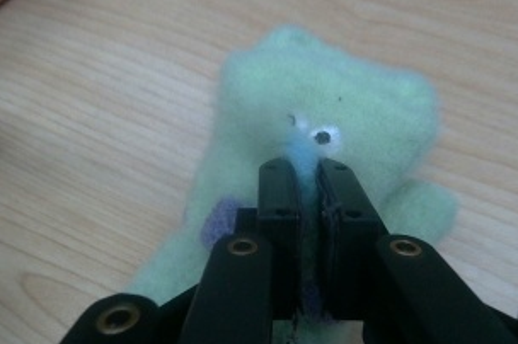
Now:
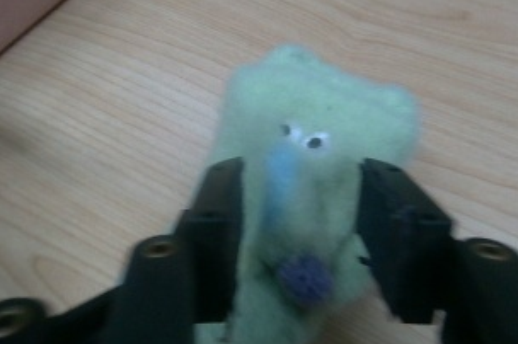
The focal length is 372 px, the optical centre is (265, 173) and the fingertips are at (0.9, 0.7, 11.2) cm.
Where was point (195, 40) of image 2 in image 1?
[187, 21]
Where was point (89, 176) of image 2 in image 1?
[80, 177]
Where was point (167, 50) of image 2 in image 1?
[157, 33]
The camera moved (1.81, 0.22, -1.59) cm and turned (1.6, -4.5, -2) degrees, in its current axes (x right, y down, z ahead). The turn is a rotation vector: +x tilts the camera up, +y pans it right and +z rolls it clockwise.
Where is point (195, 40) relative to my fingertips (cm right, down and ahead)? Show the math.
In image 1: (187, 21)
Lens distortion: small
With the camera's turn undone = (187, 21) rotated by (-1.6, 4.5, 2) degrees = (223, 33)
Disparity in x = 223 - 195 = 28 px
Pixels from centre = 223 - 265 = -42 px
Depth = (focal length · move right - pixels from centre · move ahead) / disparity = (372 · 1.81 - (-42) · (-1.59)) / 28 = (673.32 - 66.78) / 28 = 606.54 / 28 = 21.7 cm
Right of the camera = (x - centre x) · depth / focal length = (195 - 265) · 21.7 / 372 = -4.1 cm
Down from the camera = (y - centre y) · depth / focal length = (40 - 173) · 21.7 / 372 = -7.8 cm
Offset = (right, down, depth) - fingertips = (-4.1, -7.8, 21.7) - (0.9, 0.7, 11.2) = (-5.0, -8.5, 10.5) cm
Between the fingers? no
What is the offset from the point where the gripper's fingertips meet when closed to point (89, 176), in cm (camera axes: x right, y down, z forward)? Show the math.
In image 1: (80, 177)
Lens distortion: small
With the camera's turn undone = (80, 177) rotated by (-1.6, 4.5, 2) degrees = (115, 181)
Disparity in x = 115 - 89 = 26 px
Pixels from centre = 115 - 265 = -150 px
Depth = (focal length · move right - pixels from centre · move ahead) / disparity = (372 · 1.81 - (-150) · (-1.59)) / 26 = (673.32 - 238.5) / 26 = 434.82 / 26 = 16.7 cm
Right of the camera = (x - centre x) · depth / focal length = (89 - 265) · 16.7 / 372 = -7.9 cm
Down from the camera = (y - centre y) · depth / focal length = (176 - 173) · 16.7 / 372 = 0.1 cm
Offset = (right, down, depth) - fingertips = (-7.9, 0.1, 16.7) - (0.9, 0.7, 11.2) = (-8.8, -0.6, 5.5) cm
Between the fingers? no
